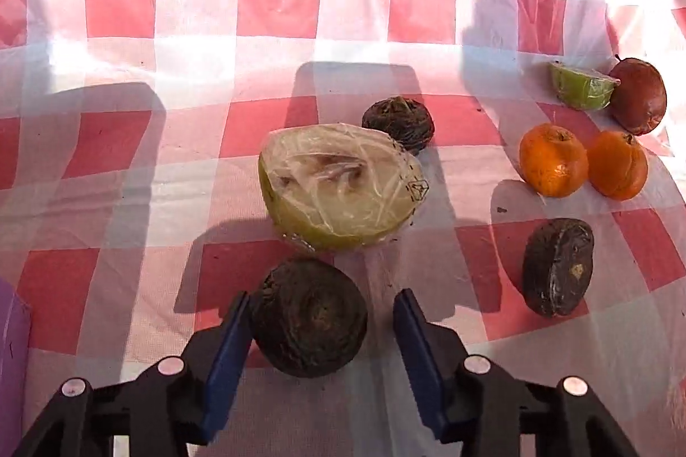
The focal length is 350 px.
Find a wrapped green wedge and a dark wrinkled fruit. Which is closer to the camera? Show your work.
Wrapped green wedge: at (583, 86), depth ≈ 20.0 cm
Dark wrinkled fruit: at (309, 316), depth ≈ 9.9 cm
Compare the depths: 9.9 < 20.0
Closer: dark wrinkled fruit
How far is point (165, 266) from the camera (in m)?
0.141
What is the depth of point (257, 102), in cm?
21.7
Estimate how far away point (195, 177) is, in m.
0.175
